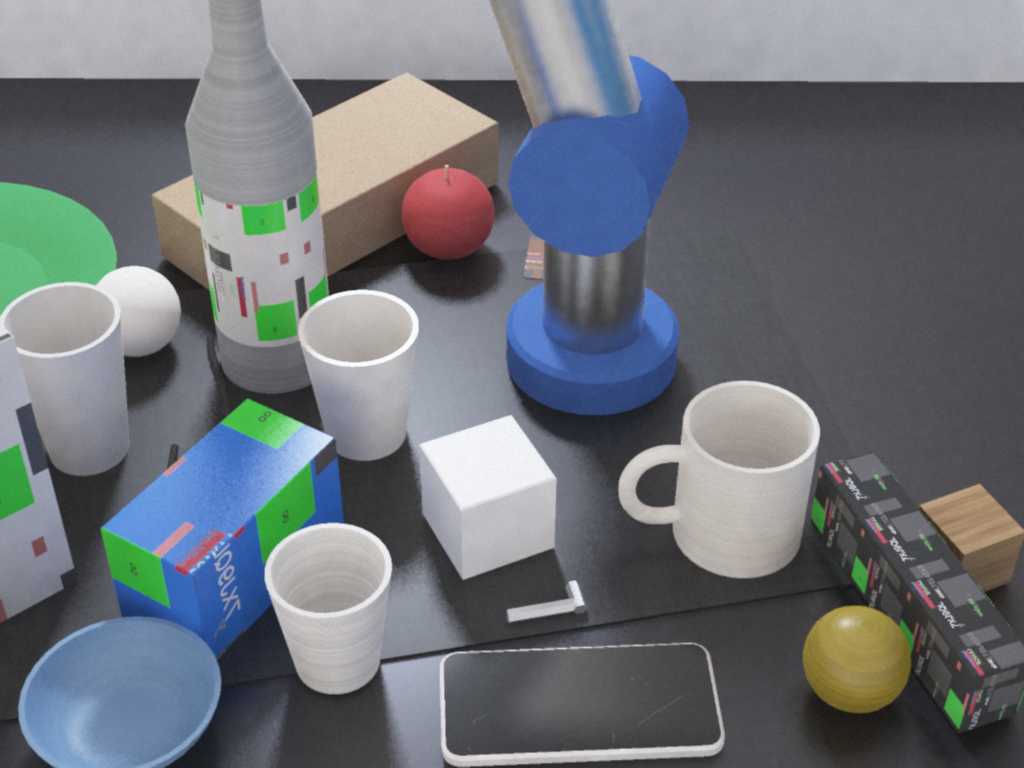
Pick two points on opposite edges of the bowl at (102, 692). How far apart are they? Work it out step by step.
Real size ≈ 10.3 cm
Opposite edges: (21, 692), (219, 692)
Size in pixels = 219 - 21 = 198 px
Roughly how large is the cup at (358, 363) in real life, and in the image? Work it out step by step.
Real size ≈ 10.5 cm
Opposite edges: (358, 291), (358, 459)
Size in pixels = 459 - 291 = 168 px
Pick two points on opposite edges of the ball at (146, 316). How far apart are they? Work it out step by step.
Real size ≈ 5.7 cm
Opposite edges: (128, 267), (159, 348)
Size in pixels = √((159 - 128)² + (348 - 267)²) = 87 px
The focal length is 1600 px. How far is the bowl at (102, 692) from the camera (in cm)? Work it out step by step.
Distance from the camera = focal length × real size / size in pixels = 1600 × 10.3 / 198 = 83.2 cm
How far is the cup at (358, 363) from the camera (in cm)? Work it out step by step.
Distance from the camera = focal length × real size / size in pixels = 1600 × 10.5 / 168 = 100.0 cm
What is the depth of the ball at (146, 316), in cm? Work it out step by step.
Distance from the camera = focal length × real size / size in pixels = 1600 × 5.7 / 87 = 104.8 cm
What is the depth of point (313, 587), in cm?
88.5
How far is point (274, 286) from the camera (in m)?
1.004
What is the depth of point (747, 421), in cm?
95.8
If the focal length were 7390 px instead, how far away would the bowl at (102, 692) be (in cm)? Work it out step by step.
Distance from the camera = focal length × real size / size in pixels = 7390 × 10.3 / 198 = 384.4 cm
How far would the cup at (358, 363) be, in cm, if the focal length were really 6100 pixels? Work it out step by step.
Distance from the camera = focal length × real size / size in pixels = 6100 × 10.5 / 168 = 381.2 cm
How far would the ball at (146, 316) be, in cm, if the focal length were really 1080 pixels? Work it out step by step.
Distance from the camera = focal length × real size / size in pixels = 1080 × 5.7 / 87 = 70.8 cm
